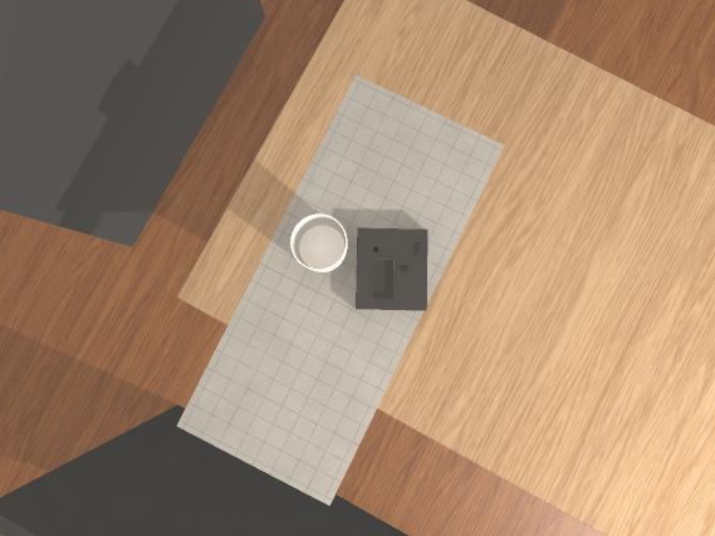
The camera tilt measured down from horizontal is 87°.
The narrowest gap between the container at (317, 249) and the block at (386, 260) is 1.7 cm.
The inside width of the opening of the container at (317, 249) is 8.6 cm.
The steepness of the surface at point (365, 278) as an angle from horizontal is 0°.
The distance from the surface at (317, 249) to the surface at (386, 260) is 12.1 cm.
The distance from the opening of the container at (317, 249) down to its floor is 10.5 cm.
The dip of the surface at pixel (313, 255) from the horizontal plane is 0°.
